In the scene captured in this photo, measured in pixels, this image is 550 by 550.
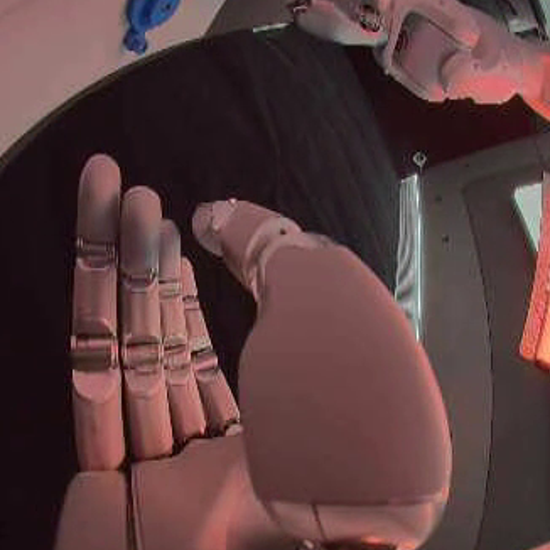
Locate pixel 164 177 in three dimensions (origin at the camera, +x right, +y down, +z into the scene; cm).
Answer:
(-13.4, -10.0, 25.3)

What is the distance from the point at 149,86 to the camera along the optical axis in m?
0.229

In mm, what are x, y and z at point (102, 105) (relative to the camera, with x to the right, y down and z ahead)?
(-188, -161, 184)

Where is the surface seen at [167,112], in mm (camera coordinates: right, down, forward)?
(-135, -176, 252)

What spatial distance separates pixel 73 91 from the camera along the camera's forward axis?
0.464 ft

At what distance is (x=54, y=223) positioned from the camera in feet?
0.504

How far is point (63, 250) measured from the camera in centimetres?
16.1

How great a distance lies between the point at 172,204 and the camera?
0.262 m

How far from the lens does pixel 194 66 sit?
27.9 cm

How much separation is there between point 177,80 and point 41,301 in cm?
28.2

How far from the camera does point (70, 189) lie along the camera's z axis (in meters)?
0.165

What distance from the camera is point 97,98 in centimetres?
17.6

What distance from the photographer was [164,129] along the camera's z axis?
0.819 feet

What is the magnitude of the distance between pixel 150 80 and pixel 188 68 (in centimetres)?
6.6
